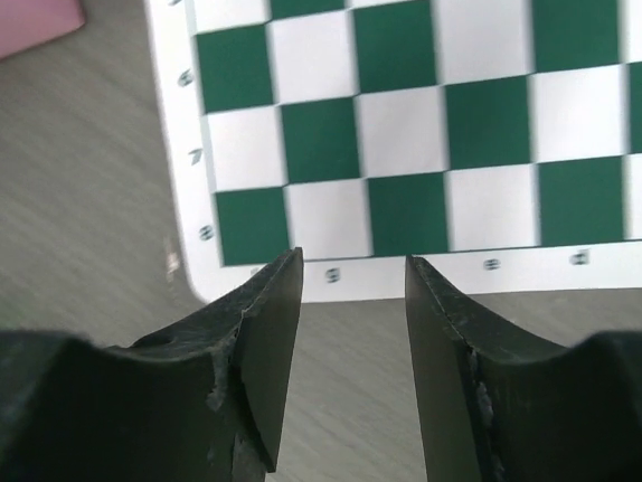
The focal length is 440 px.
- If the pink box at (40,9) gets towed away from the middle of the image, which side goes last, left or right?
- right
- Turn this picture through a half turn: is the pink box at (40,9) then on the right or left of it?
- right
